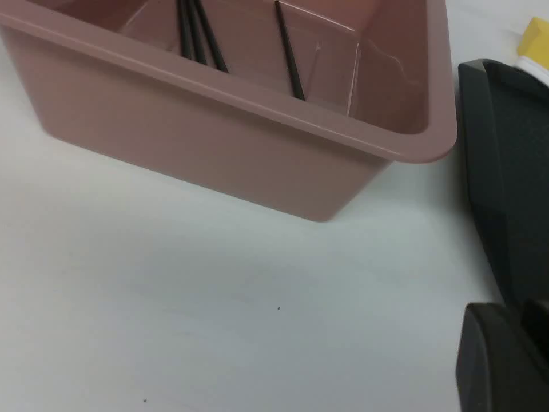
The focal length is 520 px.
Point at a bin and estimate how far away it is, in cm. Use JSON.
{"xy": [229, 131], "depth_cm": 25.7}
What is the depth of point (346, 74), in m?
0.450
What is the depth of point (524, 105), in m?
0.477
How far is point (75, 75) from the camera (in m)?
0.246
